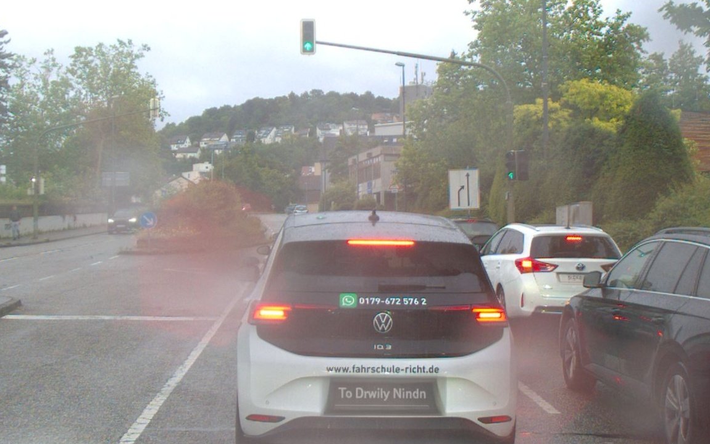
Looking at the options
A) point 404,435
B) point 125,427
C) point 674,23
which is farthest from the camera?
point 674,23

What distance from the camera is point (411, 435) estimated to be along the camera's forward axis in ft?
18.7

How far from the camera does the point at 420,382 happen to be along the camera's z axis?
5728mm

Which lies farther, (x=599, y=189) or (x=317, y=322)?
(x=599, y=189)

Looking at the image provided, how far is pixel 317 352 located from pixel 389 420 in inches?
21.8

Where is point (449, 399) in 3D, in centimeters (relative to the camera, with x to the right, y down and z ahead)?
(55, 98, 579)

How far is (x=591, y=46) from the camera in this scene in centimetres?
5400

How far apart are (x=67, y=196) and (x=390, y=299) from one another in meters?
67.9

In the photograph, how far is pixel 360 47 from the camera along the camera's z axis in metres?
29.5

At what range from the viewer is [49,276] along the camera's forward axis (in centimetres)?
2444

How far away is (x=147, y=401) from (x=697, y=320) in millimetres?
4490

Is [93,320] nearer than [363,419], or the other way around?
[363,419]

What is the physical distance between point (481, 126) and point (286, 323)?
4085 centimetres

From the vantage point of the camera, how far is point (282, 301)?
5.82 metres

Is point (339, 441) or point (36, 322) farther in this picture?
point (36, 322)

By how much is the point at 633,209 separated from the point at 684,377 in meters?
20.3

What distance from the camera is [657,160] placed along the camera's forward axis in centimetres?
2582

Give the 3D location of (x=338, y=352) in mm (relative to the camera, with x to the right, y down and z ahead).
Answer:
(-97, 727, 5822)

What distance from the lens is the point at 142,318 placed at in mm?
14786

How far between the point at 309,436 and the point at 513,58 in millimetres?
52800

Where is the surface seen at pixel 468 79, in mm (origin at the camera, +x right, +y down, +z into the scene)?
(6642, -7963, 58651)

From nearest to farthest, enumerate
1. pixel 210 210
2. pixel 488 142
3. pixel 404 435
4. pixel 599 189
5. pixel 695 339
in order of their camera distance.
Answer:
pixel 404 435, pixel 695 339, pixel 599 189, pixel 210 210, pixel 488 142

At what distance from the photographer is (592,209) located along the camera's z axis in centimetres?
2732
